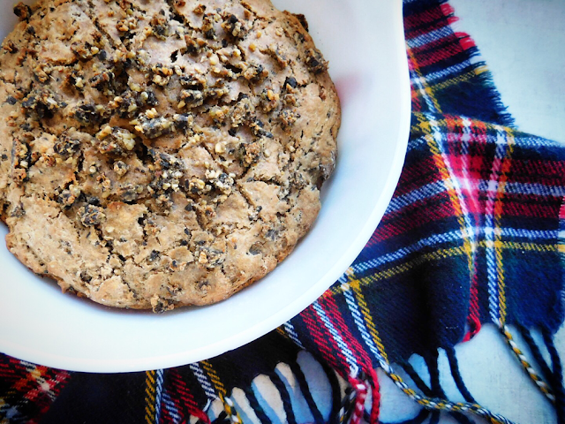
1. Estimate the camera's range to the fringe tassel at pixel (526, 364). Answer in a sentence.
The fringe tassel at pixel (526, 364) lies at roughly 18.1 in from the camera.
2. Do you think the spot at (289, 255) or the spot at (482, 84) is closer to the camera? Answer in a sentence.
Of the spot at (289, 255) and the spot at (482, 84), the lower depth value goes to the spot at (289, 255).
3. So how far away from us is the spot at (427, 70) in this picture? Answer in a sentence.
The spot at (427, 70) appears at a camera distance of 19.3 in.
4. How far back from the lens is the spot at (198, 99)? Answer in a sentence.
The distance between the lens and the spot at (198, 99) is 14.6 in.
